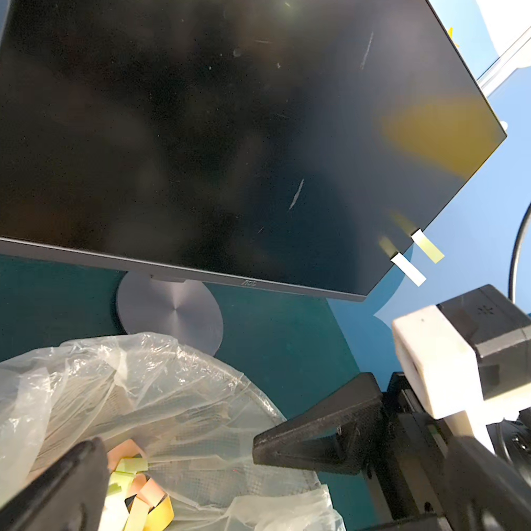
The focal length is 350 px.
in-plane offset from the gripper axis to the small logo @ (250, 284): left: 3.9 cm, down: 17.7 cm
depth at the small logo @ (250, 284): 48.4 cm
